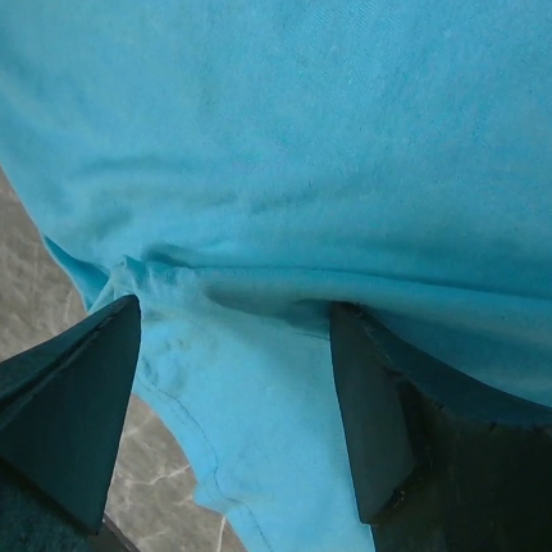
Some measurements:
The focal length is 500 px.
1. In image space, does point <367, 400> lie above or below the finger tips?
Below.
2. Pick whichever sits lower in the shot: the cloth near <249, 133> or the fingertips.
The fingertips.
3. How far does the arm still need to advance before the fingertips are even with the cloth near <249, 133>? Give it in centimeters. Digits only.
3.8
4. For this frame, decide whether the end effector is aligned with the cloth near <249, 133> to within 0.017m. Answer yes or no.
No.
